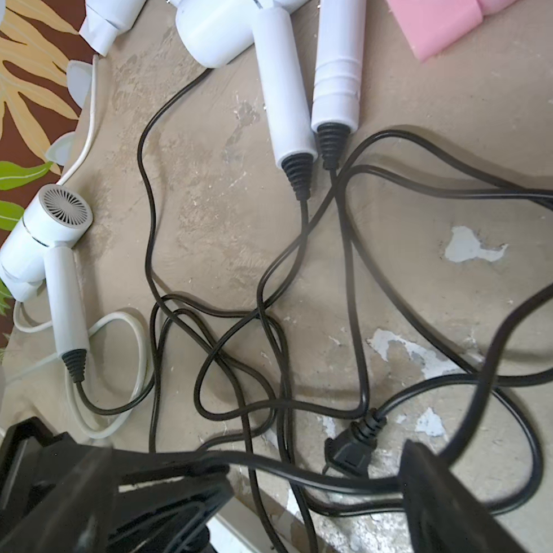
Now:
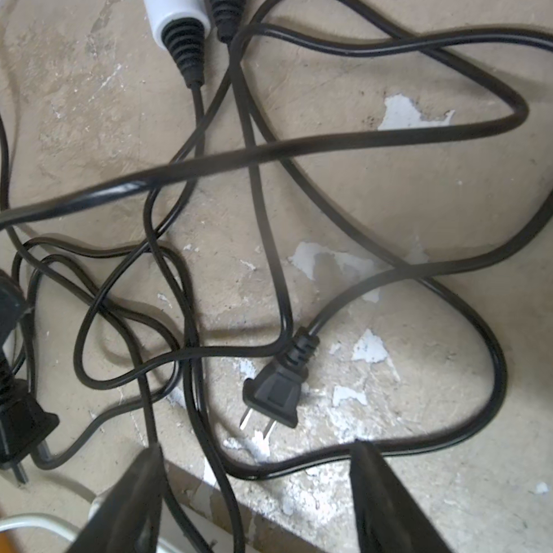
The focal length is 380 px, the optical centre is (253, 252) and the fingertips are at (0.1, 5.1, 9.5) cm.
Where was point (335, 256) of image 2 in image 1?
[405, 344]
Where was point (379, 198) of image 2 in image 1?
[443, 304]
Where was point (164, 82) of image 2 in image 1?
[278, 190]
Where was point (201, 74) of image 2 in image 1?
[308, 190]
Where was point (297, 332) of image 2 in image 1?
[371, 410]
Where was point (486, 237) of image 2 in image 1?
[531, 349]
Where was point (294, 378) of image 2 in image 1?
[366, 448]
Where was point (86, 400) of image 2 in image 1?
[197, 427]
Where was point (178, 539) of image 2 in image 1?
[267, 549]
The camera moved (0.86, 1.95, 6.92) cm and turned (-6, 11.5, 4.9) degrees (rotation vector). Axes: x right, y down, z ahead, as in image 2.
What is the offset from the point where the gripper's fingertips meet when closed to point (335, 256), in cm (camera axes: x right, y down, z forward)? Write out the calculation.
In image 1: (405, 344)
Lens distortion: small, but non-square pixels can throw off triangulation
Estimated depth ~ 18.2 cm
Right of the camera = (x - centre x) * depth / focal length = (335 - 253) * 18.2 / 380 = 3.9 cm
Down from the camera = (y - centre y) * depth / focal length = (256 - 252) * 18.2 / 380 = 0.2 cm
Offset = (right, down, depth) - fingertips = (3.9, 0.2, 18.2) - (0.1, 5.1, 9.5) = (3.8, -4.9, 8.7) cm
Would the fingertips close on that exact spot? no
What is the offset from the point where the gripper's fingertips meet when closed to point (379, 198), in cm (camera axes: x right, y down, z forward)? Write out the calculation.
In image 1: (443, 304)
Lens distortion: small, but non-square pixels can throw off triangulation
Estimated depth ~ 17.6 cm
Right of the camera ~ 5.8 cm
Down from the camera ~ -2.3 cm
Offset = (right, down, depth) - fingertips = (5.8, -2.3, 17.6) - (0.1, 5.1, 9.5) = (5.7, -7.4, 8.1) cm
Would the fingertips close on that exact spot? no
